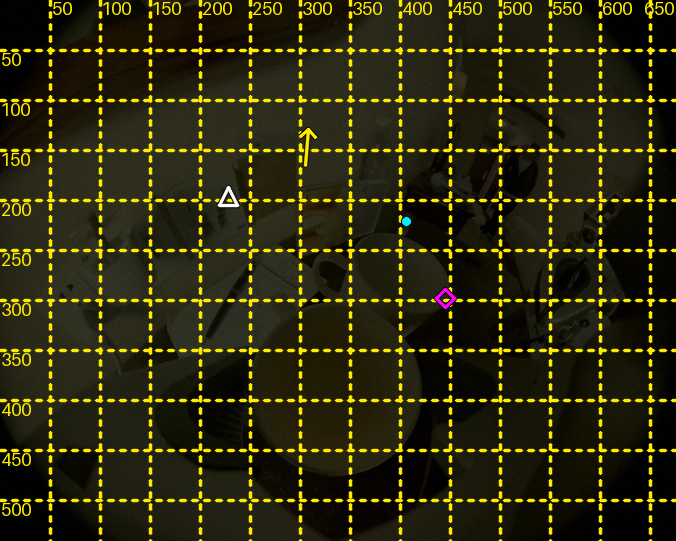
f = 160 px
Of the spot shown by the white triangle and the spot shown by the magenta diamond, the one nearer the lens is the spot shown by the magenta diamond.
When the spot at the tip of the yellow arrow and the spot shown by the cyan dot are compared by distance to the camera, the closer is the spot at the tip of the yellow arrow.
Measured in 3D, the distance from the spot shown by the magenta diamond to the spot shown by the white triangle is 249 mm.
